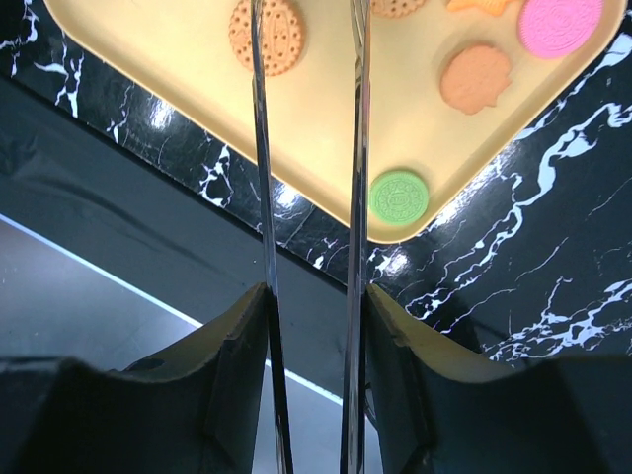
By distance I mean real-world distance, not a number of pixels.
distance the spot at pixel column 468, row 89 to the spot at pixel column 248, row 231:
200 millimetres
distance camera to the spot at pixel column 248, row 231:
332 millimetres
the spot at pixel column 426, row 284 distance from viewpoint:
345 millimetres
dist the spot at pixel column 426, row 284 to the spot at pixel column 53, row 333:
396 millimetres
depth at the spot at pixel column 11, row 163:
315 millimetres
